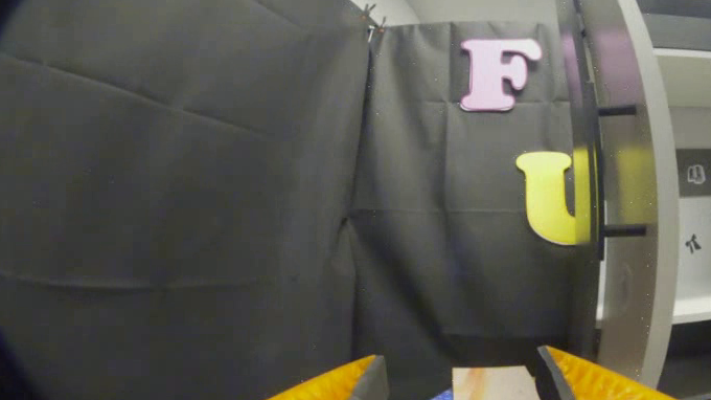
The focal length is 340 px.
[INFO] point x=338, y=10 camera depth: 40 inches
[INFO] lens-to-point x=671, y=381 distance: 13 inches
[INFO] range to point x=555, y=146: 33 inches
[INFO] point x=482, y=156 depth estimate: 37 inches
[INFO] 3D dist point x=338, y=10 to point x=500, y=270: 44 inches
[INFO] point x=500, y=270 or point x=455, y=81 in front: Point x=500, y=270
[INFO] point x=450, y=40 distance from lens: 42 inches
